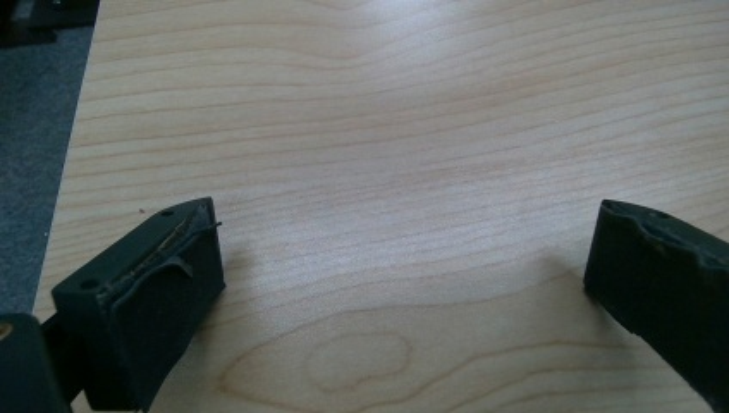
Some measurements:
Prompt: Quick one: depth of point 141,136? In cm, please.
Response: 14.6

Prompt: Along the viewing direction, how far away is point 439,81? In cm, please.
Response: 15.3

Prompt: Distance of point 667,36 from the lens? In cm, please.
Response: 16.1

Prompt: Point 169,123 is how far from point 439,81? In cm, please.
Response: 11.0

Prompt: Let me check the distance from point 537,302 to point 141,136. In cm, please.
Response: 15.6

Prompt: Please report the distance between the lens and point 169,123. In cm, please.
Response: 14.9

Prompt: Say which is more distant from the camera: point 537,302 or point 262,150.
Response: point 262,150

